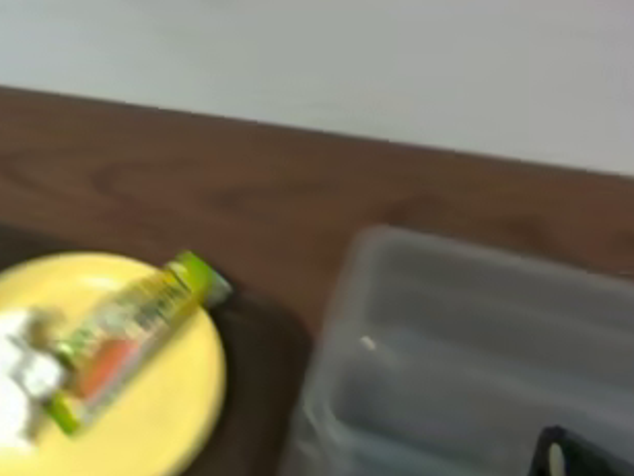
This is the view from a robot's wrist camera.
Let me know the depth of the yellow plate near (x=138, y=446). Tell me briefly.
The z-distance from the camera to the yellow plate near (x=138, y=446) is 37.0 cm.
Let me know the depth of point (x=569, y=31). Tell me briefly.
The z-distance from the camera to point (x=569, y=31) is 50.1 cm.
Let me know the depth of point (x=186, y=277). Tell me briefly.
The z-distance from the camera to point (x=186, y=277) is 42.4 cm.
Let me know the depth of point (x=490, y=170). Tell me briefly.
The z-distance from the camera to point (x=490, y=170) is 57.4 cm.
